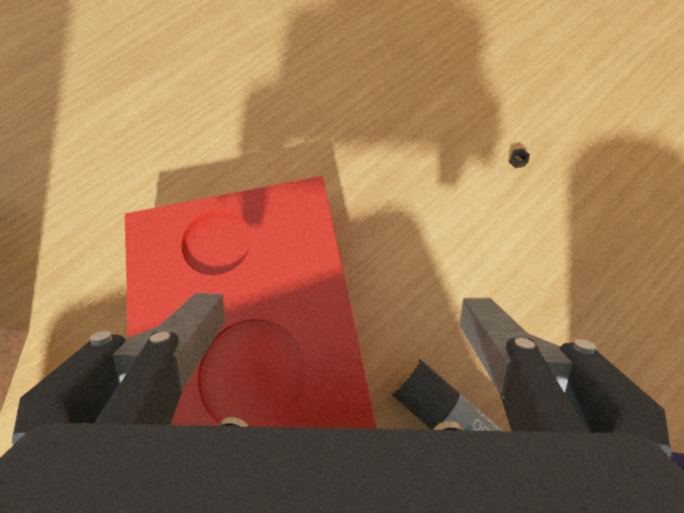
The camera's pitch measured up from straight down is 17 deg.
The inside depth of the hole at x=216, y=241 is 4 millimetres.
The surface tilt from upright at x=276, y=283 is 90 deg.
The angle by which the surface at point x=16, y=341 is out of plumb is 0 deg.
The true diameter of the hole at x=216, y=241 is 33 millimetres.
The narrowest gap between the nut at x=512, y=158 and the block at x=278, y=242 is 109 millimetres.
